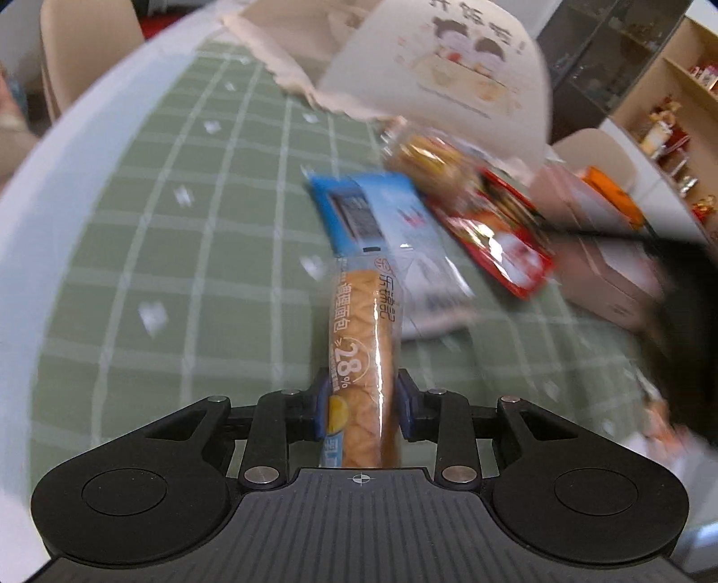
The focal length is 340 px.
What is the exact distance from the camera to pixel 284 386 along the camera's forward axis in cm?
17.6

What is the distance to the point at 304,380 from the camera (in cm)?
18.2

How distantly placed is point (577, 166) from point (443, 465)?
1.49 metres

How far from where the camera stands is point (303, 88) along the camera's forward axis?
342 millimetres

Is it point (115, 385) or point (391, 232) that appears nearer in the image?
point (115, 385)

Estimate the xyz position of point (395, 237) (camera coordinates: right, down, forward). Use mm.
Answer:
(25, -43, 241)

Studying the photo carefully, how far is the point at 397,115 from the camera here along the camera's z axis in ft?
1.25

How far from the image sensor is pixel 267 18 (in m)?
0.45

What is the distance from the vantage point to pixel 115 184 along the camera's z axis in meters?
0.20

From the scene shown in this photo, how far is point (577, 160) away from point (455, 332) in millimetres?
1351

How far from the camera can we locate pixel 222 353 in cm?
17.2

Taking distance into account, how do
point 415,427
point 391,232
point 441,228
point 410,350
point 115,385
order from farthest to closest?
point 441,228, point 391,232, point 410,350, point 115,385, point 415,427

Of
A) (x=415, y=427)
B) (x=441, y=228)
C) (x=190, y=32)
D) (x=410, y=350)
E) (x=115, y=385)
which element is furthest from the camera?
(x=190, y=32)

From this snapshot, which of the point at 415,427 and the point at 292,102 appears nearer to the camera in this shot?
the point at 415,427

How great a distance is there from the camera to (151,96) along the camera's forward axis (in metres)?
0.26

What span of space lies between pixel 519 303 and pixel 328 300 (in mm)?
186

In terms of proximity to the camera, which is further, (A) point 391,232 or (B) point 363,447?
(A) point 391,232

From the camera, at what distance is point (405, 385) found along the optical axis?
119 millimetres

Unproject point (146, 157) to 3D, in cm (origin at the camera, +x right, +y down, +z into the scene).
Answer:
(-17.7, -11.5, 21.9)

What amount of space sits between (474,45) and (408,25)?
0.333 ft

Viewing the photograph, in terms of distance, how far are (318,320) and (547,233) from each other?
1.062ft

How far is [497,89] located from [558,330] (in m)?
0.35

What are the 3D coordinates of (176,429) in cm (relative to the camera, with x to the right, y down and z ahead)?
(-5.0, 3.6, 7.5)
